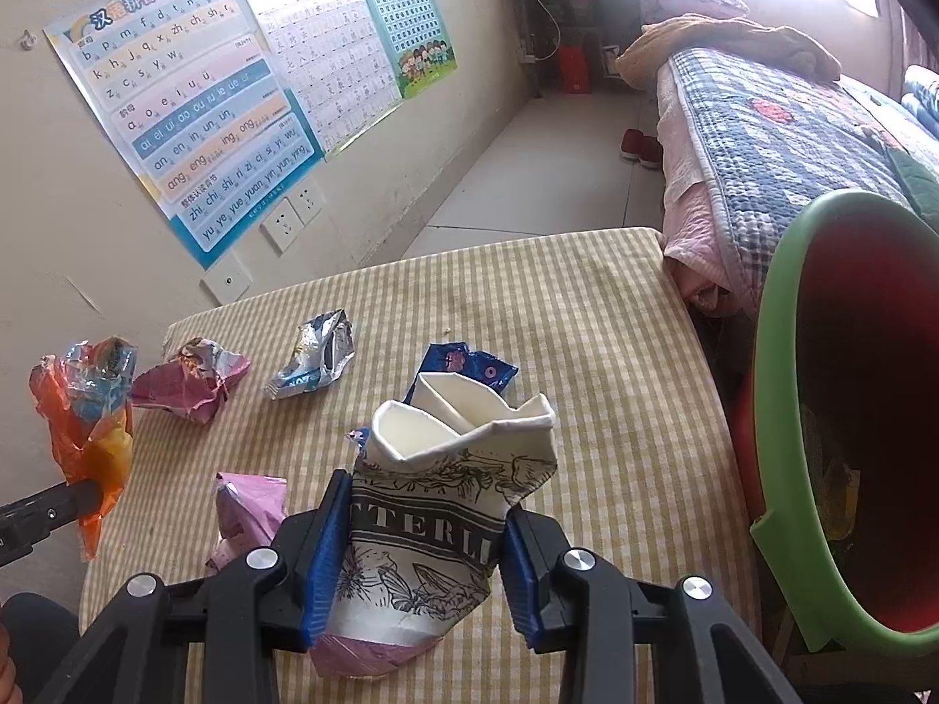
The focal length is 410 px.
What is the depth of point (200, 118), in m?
0.552
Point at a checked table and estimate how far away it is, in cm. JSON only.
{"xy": [584, 307], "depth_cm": 29.1}
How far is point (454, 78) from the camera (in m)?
1.163
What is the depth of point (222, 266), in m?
0.702
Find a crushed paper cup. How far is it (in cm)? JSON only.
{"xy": [451, 500], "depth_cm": 9.6}
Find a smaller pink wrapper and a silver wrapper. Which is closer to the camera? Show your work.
Smaller pink wrapper: pixel (251, 507), depth ≈ 16.8 cm
Silver wrapper: pixel (314, 353), depth ≈ 29.9 cm
Compare the depths: 16.8 < 29.9
Closer: smaller pink wrapper
